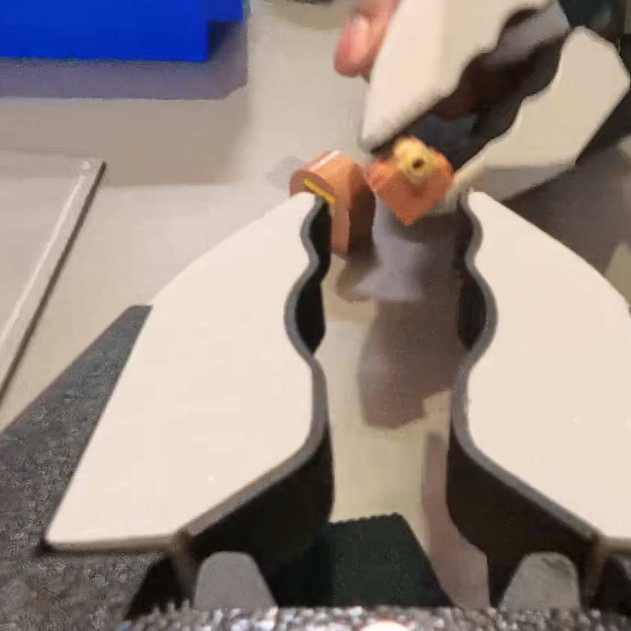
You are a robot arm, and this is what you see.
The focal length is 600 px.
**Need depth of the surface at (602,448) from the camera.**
around 6.9 centimeters

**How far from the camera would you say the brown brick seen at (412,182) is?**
around 14.2 centimeters

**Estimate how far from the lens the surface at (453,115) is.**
around 22.3 centimeters

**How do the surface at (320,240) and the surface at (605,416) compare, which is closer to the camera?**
the surface at (605,416)

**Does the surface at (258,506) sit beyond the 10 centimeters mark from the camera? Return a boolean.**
false

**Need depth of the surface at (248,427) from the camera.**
around 7.7 centimeters

